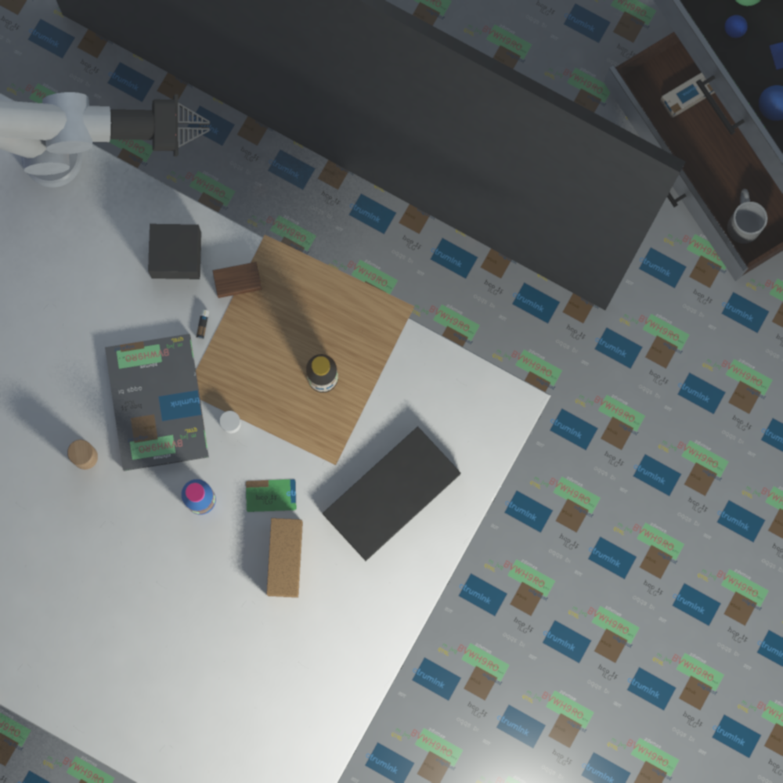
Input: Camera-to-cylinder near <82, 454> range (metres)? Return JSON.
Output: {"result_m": 3.66}
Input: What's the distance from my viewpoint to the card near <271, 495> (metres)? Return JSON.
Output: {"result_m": 3.71}
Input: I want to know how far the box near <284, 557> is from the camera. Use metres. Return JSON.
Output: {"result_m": 3.65}
